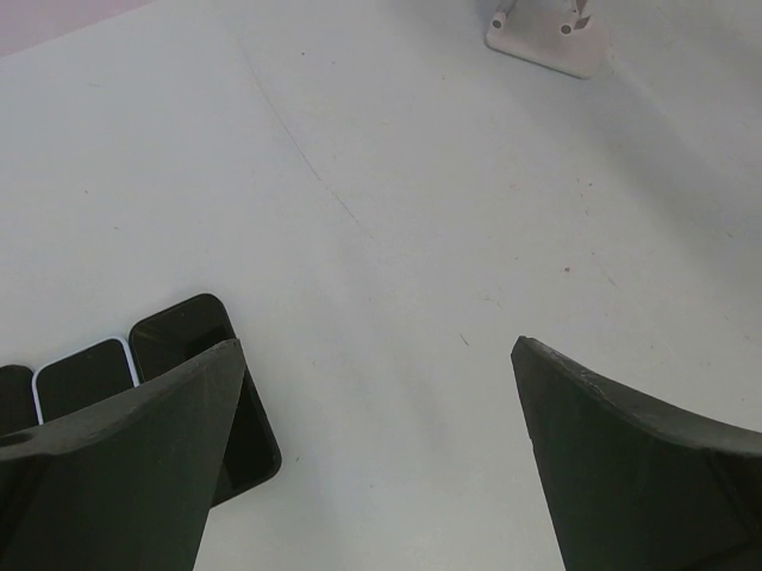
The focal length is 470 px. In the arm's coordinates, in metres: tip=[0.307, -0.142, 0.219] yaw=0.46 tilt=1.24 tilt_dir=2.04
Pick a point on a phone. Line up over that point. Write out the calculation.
Phone: pixel (99, 371)
Spot straight below the gripper: (392, 411)
Gap right in the image ≈ -0.221 m
Gap up in the image ≈ 0.029 m
Image right, in the arm's axes = (cos(yaw), sin(yaw)) = (cos(0.46), sin(0.46)) = (0.896, 0.444)
Image up, in the arm's axes = (-sin(yaw), cos(yaw)) = (-0.444, 0.896)
Move = gap right × image right + gap up × image up = -0.221 × (0.896, 0.444) + 0.029 × (-0.444, 0.896) = (-0.211, -0.072) m
New position = tip + move = (0.307, -0.142) + (-0.211, -0.072) = (0.096, -0.214) m
Length of the move = √((-0.211)² + (-0.072)²) = 0.223 m
Lined up already (within 0.02 m)? 0.223 ≥ 0.02, so no
